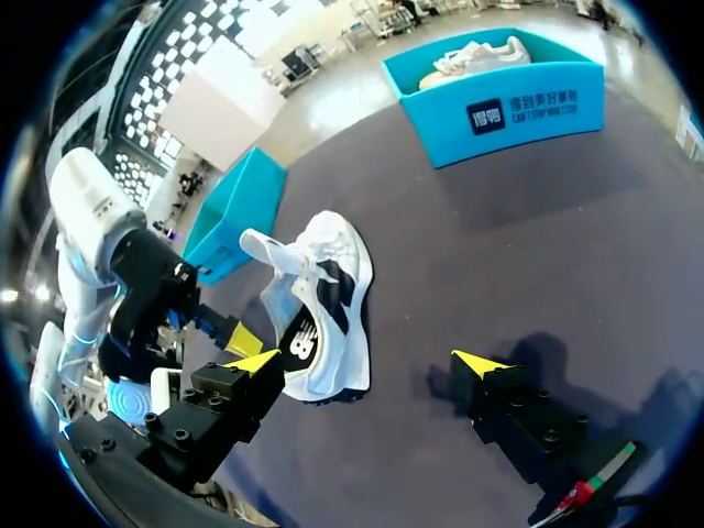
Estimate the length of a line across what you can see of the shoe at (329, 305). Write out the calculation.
Actual size ≈ 12.7 cm
Edge pixels: (273, 322), (365, 295)
Apparent size = √((365 - 273)² + (322 - 295)²) = 96 px
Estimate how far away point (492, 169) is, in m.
0.292
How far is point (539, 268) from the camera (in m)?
0.214
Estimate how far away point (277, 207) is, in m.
0.581
